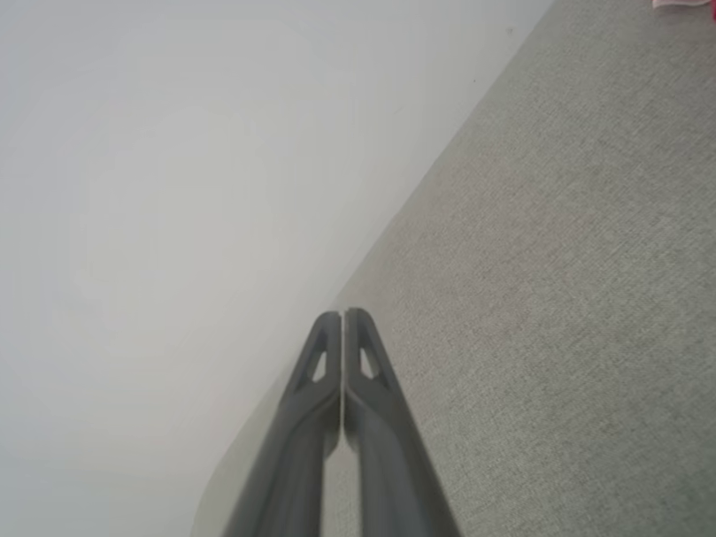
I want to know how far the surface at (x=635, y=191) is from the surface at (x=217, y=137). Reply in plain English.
Somewhere around 49.3 centimetres.
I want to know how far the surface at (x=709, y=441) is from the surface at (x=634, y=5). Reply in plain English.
Somewhere around 24.7 centimetres.
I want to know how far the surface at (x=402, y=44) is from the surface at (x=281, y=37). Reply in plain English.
Somewhere around 15.2 centimetres.
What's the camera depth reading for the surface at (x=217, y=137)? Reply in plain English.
Roughly 55.9 centimetres.
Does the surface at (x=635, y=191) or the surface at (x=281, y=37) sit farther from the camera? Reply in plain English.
Looks like the surface at (x=281, y=37).
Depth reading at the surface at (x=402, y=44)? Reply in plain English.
53.8 centimetres or so.
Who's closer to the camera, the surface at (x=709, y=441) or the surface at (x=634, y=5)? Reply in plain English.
It's the surface at (x=709, y=441).
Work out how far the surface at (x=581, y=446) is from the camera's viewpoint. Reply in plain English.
About 18.0 centimetres from the camera.
